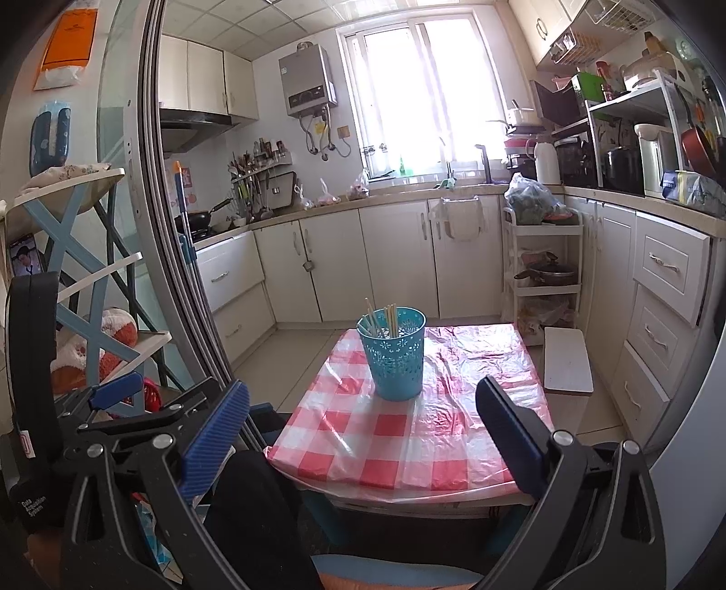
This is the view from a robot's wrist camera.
Input: Which sits closer to the camera, point (176,322) or point (508,179), in this frame?
1) point (176,322) 2) point (508,179)
Output: 1
Input: From where the camera stands, is point (555,216) or point (514,265) closer?
1) point (555,216) 2) point (514,265)
Output: 1
Input: For this image, is point (398,89) less than 1 meter away from the camera?
1) Yes 2) No
Output: 2
Input: Range to point (427,100)?
1) 1.5 meters 2) 2.9 meters
Output: 1
Input: Need depth of point (391,164) from the camera.
1) 1.8 meters 2) 0.4 meters 3) 3.7 meters 4) 0.9 meters
Output: 1
Input: Could you work out the distance between point (514,265) and point (508,179)?
1) 0.5 meters 2) 1.6 meters 3) 0.9 meters 4) 0.3 meters
Output: 3
